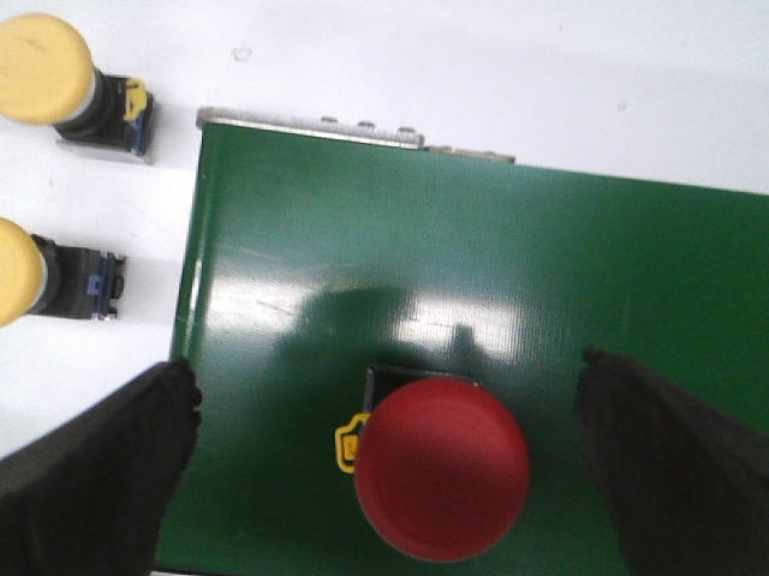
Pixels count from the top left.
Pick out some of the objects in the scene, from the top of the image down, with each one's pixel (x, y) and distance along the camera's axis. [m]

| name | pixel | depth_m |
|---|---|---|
| yellow push button | [47, 67] | 0.201 |
| yellow push button | [21, 261] | 0.195 |
| green tray | [311, 262] | 0.204 |
| red push button | [442, 473] | 0.132 |

